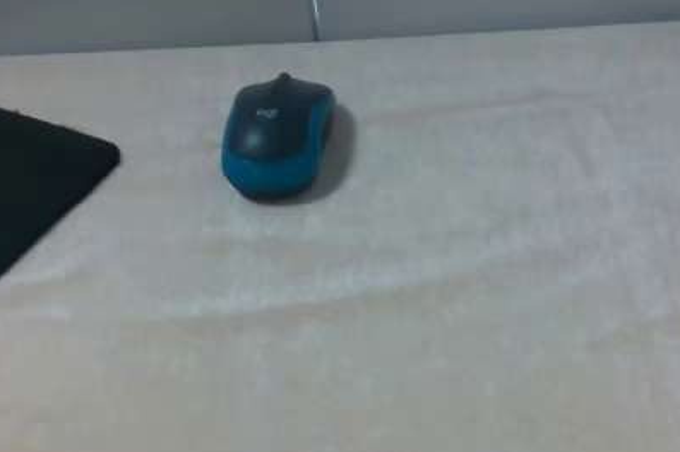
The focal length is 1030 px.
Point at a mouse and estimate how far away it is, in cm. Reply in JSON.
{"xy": [276, 132], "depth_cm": 54.7}
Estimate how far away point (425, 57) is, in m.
0.649
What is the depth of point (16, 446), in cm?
46.4
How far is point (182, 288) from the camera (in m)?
0.525
